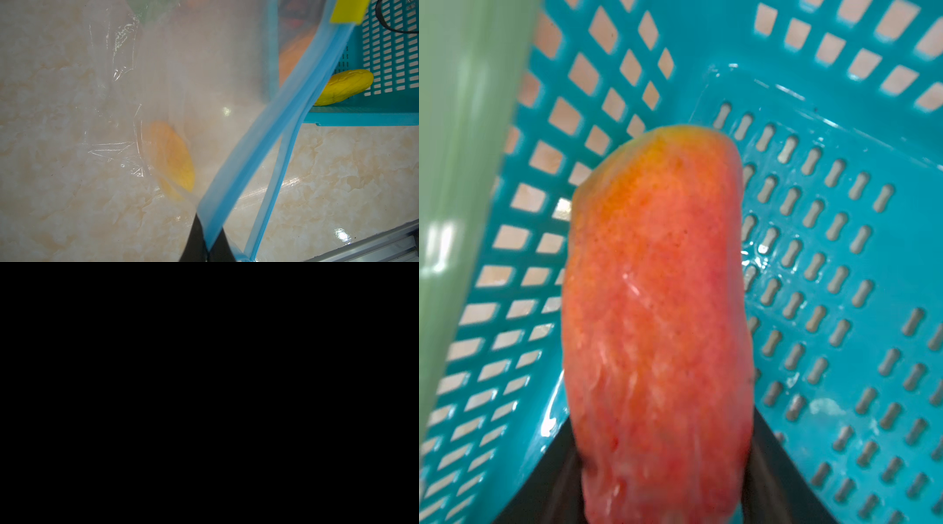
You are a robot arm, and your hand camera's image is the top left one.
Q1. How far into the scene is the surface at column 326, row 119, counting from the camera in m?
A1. 0.198 meters.

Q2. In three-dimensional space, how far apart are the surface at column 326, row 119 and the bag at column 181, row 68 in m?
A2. 0.240 meters.

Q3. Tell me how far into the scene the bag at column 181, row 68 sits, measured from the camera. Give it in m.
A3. 0.273 meters.

